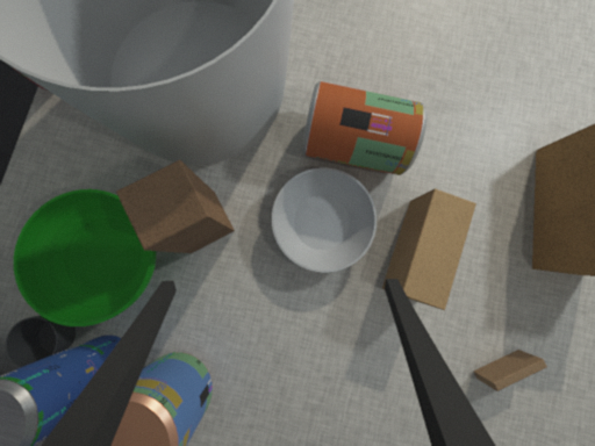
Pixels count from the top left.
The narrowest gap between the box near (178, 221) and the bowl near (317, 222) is 0.04 metres.
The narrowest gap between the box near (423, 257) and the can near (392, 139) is 0.03 metres.
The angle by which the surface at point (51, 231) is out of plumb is 38°.
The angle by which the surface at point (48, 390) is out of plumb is 0°.
